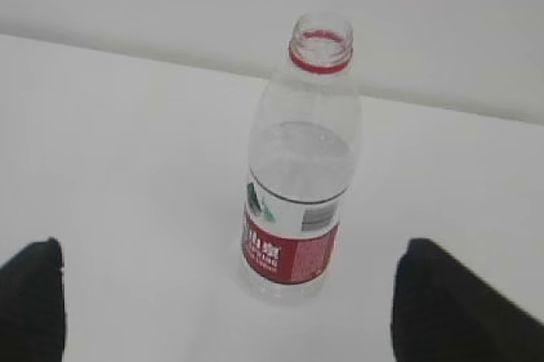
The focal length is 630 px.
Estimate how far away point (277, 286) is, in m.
0.422
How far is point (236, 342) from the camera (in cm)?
42.3
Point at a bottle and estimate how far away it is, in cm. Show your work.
Pixel: (304, 139)
Opposite edges: (248, 144), (354, 167)
Size in pixels = sqrt((354 - 248)**2 + (167 - 144)**2) = 108 px
True size ~ 6.1 cm
Distance = focal length * true size / size in pixels = 630 * 6.1 / 108 = 35.6 cm
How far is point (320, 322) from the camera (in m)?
0.436
